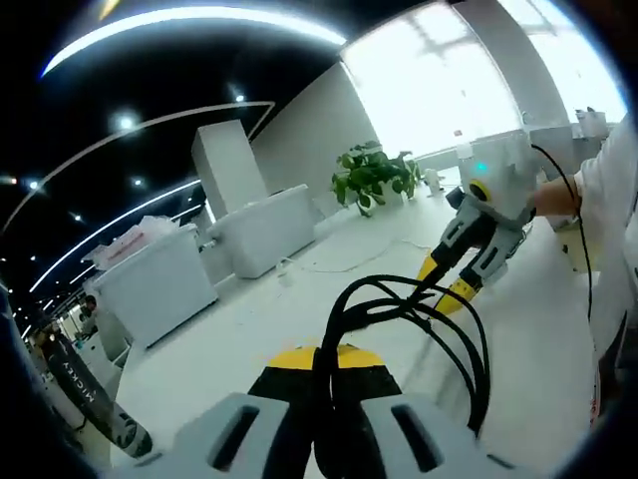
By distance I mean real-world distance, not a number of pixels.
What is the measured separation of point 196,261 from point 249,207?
259 mm

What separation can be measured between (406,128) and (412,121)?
0.122 m

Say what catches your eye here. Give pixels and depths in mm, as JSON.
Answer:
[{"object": "coil", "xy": [440, 308], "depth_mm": 187}]

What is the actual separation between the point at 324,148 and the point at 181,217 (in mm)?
4349

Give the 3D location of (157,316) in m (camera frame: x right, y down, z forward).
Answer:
(-0.535, 0.233, 0.475)

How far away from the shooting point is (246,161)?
288.2cm

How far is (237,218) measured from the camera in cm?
65.0

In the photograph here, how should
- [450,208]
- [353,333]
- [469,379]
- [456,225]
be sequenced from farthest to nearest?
[450,208] → [353,333] → [456,225] → [469,379]

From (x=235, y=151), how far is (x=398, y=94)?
2.407 m

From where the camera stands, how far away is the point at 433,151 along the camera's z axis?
2.052 m

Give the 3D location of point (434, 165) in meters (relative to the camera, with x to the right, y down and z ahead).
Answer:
(1.245, -0.900, 2.088)

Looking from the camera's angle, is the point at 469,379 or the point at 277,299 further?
the point at 277,299

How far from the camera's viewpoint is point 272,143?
12.299ft

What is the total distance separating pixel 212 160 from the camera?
250.8 cm

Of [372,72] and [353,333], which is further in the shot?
[372,72]

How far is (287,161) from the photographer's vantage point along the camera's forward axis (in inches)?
144.63

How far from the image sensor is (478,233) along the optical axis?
187 mm

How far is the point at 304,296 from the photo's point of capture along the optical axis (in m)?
0.438
